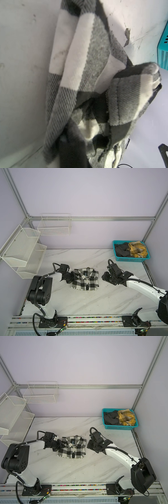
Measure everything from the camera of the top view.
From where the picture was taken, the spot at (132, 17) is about 16.4 centimetres away.
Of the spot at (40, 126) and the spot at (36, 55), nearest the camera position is the spot at (36, 55).
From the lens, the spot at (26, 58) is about 5.9 centimetres away.
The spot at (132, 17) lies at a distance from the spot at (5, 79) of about 19.4 centimetres.
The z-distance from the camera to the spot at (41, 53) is 6.6 centimetres.
